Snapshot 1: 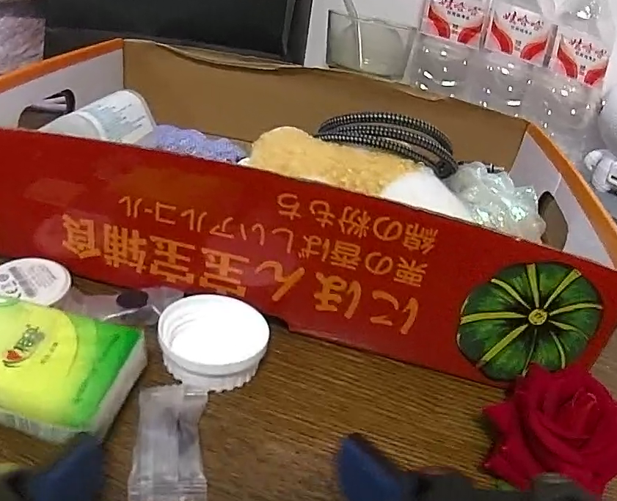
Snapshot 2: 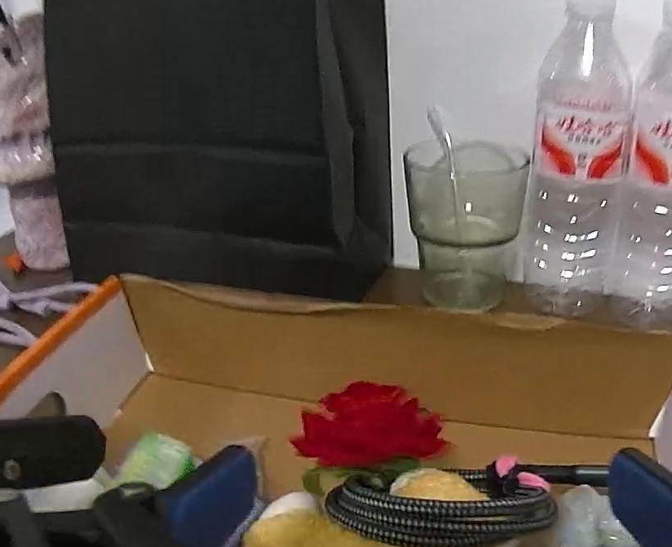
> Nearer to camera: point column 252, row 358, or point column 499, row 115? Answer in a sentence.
That's point column 252, row 358.
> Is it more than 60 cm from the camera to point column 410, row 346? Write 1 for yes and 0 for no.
0
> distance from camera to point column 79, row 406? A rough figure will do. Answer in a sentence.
It's about 32 cm away.
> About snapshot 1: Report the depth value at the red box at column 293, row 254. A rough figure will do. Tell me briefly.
Roughly 21 cm from the viewpoint.
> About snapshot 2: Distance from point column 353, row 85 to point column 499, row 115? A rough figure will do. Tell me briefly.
11 cm
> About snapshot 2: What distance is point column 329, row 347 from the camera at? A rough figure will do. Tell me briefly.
About 32 cm.
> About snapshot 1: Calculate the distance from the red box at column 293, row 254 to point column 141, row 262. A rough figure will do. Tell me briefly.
Around 6 cm, point to point.
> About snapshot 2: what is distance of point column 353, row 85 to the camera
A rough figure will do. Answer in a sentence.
I'd say 38 cm.
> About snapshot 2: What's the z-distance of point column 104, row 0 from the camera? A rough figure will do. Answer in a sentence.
I'd say 38 cm.
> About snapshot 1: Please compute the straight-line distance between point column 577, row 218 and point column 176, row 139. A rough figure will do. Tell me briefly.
23 cm
